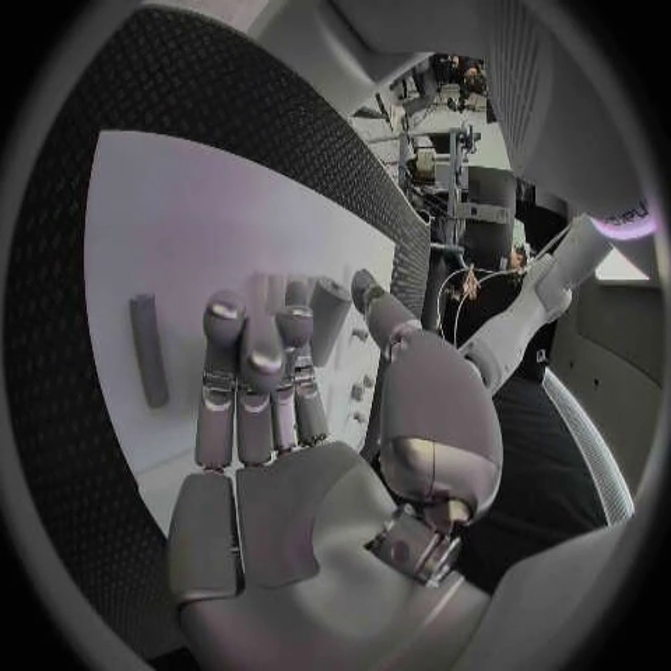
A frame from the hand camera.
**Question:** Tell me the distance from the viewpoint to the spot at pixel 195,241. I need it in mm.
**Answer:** 93 millimeters

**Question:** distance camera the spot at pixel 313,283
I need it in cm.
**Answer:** 18.2 centimeters

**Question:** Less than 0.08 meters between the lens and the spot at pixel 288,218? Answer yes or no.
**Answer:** no

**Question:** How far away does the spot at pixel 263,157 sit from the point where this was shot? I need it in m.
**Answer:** 0.114 meters

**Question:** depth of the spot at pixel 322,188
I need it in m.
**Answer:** 0.166 meters

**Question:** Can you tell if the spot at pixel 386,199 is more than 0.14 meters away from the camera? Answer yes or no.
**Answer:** yes

